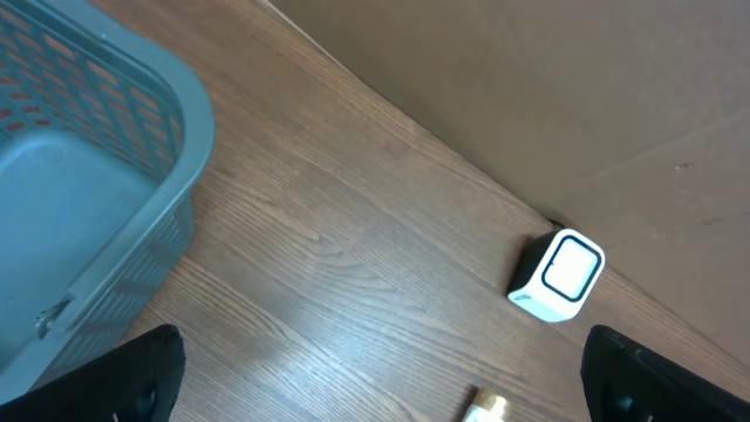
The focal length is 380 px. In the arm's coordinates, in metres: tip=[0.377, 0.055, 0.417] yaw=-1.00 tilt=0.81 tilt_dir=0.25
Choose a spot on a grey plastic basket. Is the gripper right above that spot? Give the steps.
Grey plastic basket: pixel (100, 93)
Where the gripper would land: (269, 333)
Gap right in the picture ≈ -0.167 m
Gap up in the picture ≈ 0.192 m
Picture right, in the arm's axes = (cos(yaw), sin(yaw)) = (cos(-1.00), sin(-1.00)) = (0.540, -0.841)
Picture up, in the arm's axes = (-sin(yaw), cos(yaw)) = (0.841, 0.540)
Move = gap right × picture right + gap up × picture up = -0.167 × (0.540, -0.841) + 0.192 × (0.841, 0.540) = (0.071, 0.244) m
Target = tip + move = (0.377, 0.055) + (0.071, 0.244) = (0.448, 0.299) m
Length of the move = √(0.071² + 0.244²) = 0.254 m
Lined up (within 0.02 m)? 0.254 ≥ 0.02, so no
